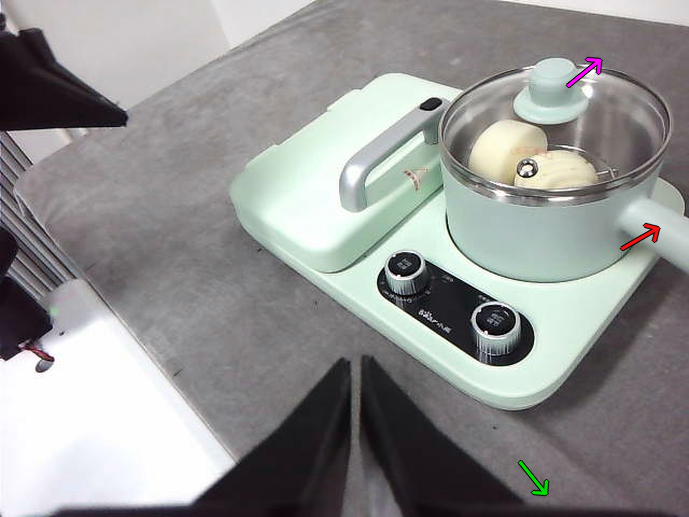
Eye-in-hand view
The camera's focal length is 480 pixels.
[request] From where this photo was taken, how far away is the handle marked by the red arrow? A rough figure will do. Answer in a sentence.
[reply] The depth is 312 mm.
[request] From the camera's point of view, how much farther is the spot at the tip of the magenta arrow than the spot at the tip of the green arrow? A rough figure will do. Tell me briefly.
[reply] 330 mm more distance.
